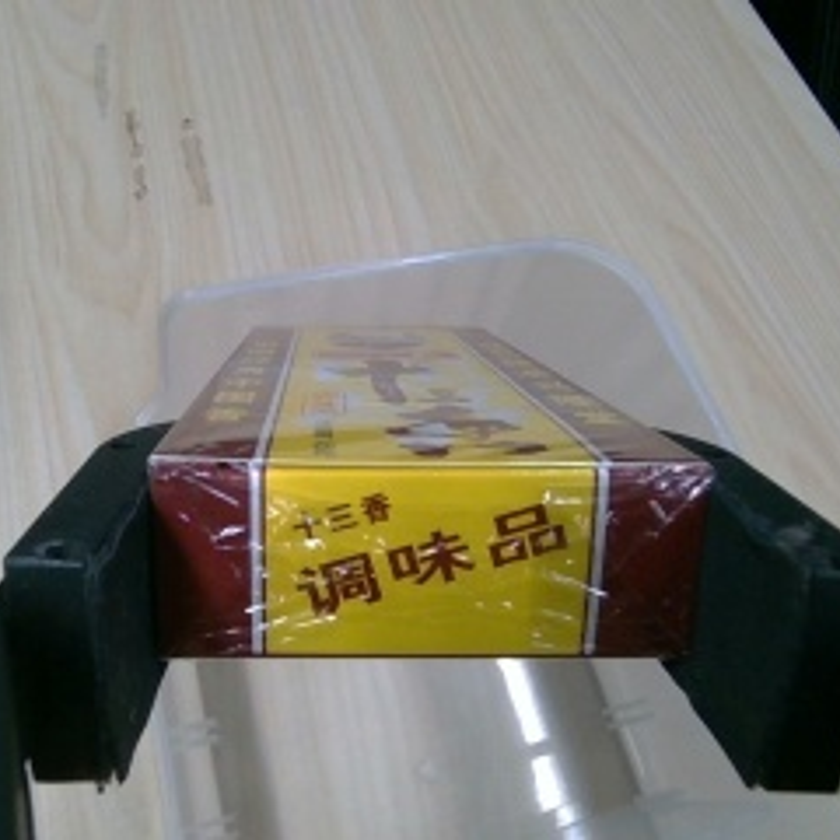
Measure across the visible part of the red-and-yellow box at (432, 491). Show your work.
Physical size ≈ 5.6 cm
Edges: (152, 491), (705, 491)
Size in pixels = 705 - 152 = 553 px
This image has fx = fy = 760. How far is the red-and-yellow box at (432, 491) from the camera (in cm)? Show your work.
Depth = focal length × physical size / size in pixels = 760 × 5.6 / 553 = 7.7 cm
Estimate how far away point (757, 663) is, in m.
0.07
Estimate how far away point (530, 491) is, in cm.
7.6
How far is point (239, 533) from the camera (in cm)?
7.7
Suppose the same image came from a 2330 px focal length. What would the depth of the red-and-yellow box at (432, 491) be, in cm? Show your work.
Depth = focal length × physical size / size in pixels = 2330 × 5.6 / 553 = 23.6 cm
